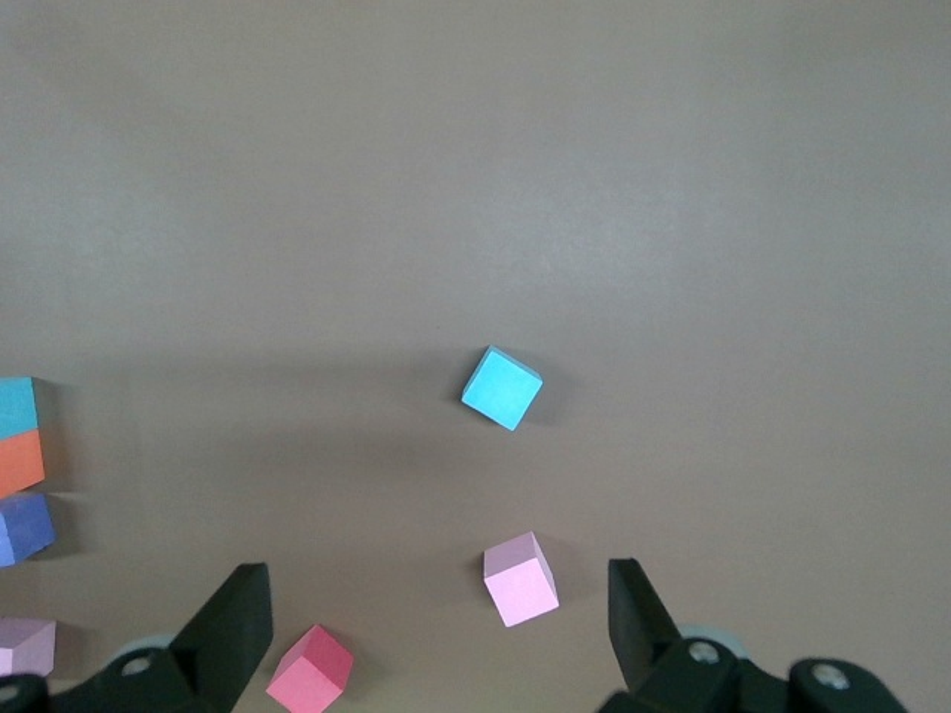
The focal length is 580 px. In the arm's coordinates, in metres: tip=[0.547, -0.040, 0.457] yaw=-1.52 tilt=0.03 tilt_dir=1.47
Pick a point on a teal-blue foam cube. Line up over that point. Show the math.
Teal-blue foam cube: pixel (502, 386)
Where the gripper would land: (476, 373)
Gap right in the picture ≈ 0.025 m
Gap up in the picture ≈ -0.013 m
Picture right, in the arm's axes = (cos(yaw), sin(yaw)) = (cos(-1.52), sin(-1.52)) = (0.051, -0.999)
Picture up, in the arm's axes = (-sin(yaw), cos(yaw)) = (0.999, 0.051)
Move = gap right × picture right + gap up × picture up = 0.025 × (0.051, -0.999) + (-0.013) × (0.999, 0.051) = (-0.012, -0.026) m
Goal = tip + move = (0.547, -0.040) + (-0.012, -0.026) = (0.535, -0.066) m
Length of the move = √((-0.012)² + (-0.026)²) = 0.029 m
Lined up before the move (within 0.02 m)? 0.029 ≥ 0.02, so no
